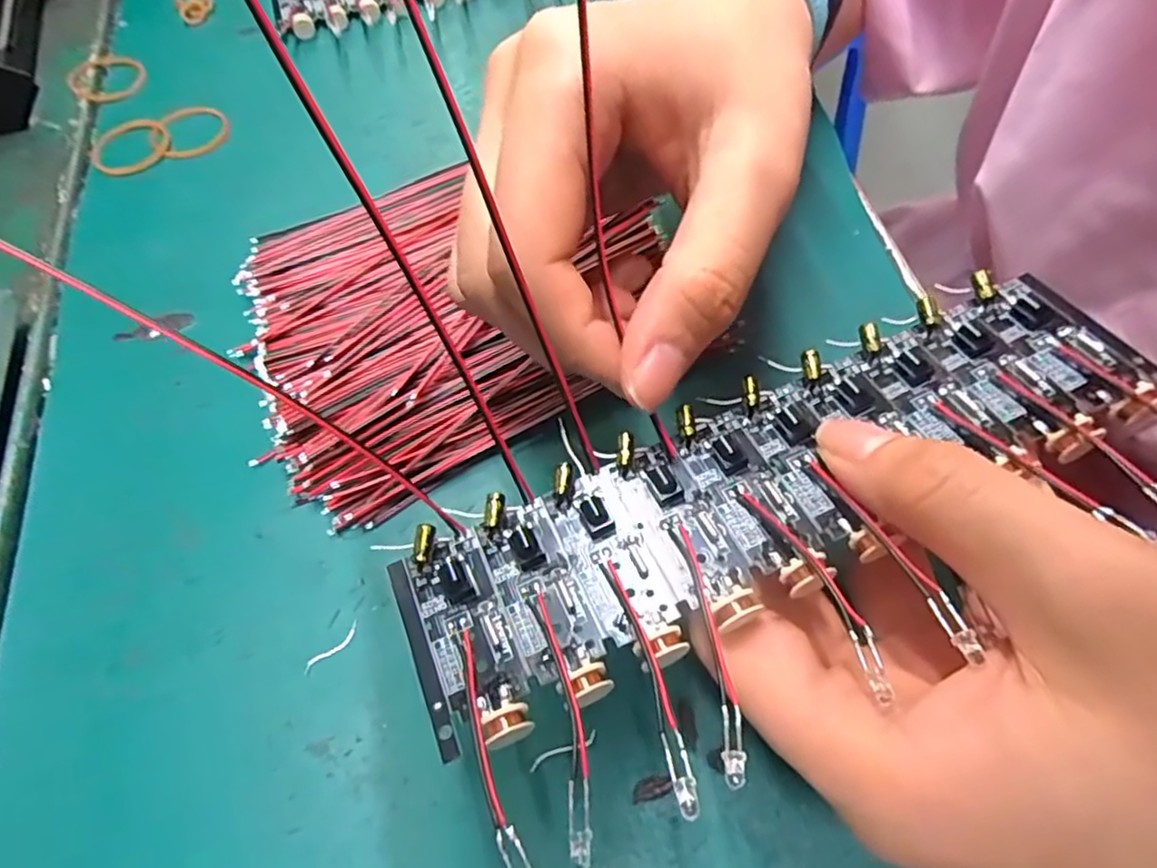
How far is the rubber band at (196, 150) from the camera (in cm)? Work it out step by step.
Edges: (160, 123), (231, 124)
Physical span ≈ 3.0 cm
Apparent span = sqrt((231 - 160)^2 + (124 - 123)^2) = 71 px
Focal length ≈ 670 px
Depth = focal length * physical span / apparent span = 670 * 3.0 / 71 = 28.3 cm
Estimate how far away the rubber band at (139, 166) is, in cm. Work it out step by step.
Edges: (90, 161), (170, 135)
Physical span ≈ 3.5 cm
Apparent span = sqrt((170 - 90)^2 + (161 - 135)^2) = 84 px
Depth = focal length * physical span / apparent span = 670 * 3.5 / 84 = 27.9 cm
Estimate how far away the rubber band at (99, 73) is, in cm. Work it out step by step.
Edges: (68, 84), (147, 72)
Physical span ≈ 3.6 cm
Apparent span = sqrt((147 - 68)^2 + (84 - 72)^2) = 80 px
Depth = focal length * physical span / apparent span = 670 * 3.6 / 80 = 30.1 cm
